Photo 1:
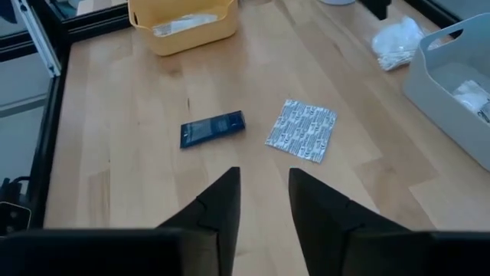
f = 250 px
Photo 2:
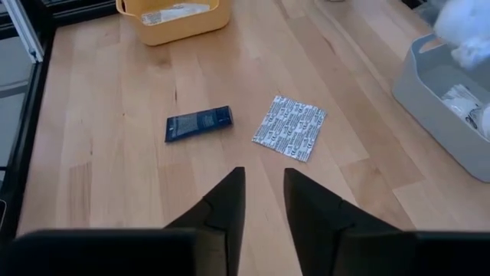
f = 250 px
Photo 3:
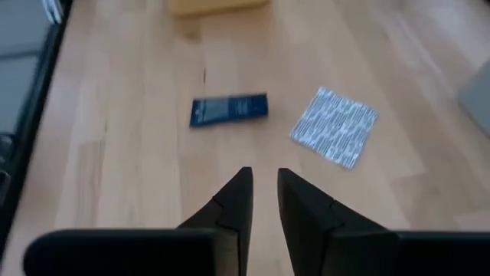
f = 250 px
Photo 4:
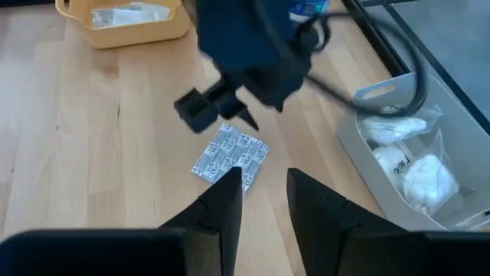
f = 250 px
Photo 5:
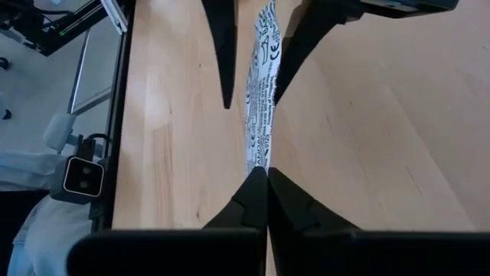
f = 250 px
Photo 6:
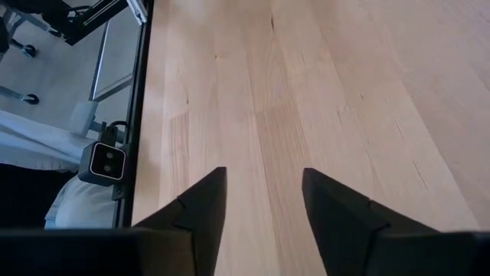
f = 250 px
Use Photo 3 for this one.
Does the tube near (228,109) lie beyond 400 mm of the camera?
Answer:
nope
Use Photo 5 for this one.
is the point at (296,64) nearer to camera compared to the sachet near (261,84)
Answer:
nope
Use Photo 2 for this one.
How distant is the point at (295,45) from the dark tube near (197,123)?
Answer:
approximately 237 mm
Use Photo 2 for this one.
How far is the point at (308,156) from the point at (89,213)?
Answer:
approximately 297 mm
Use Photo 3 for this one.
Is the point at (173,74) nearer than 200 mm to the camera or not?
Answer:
nope
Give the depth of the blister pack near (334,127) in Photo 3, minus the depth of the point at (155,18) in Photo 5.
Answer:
-143 mm
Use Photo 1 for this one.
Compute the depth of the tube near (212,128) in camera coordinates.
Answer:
approximately 368 mm
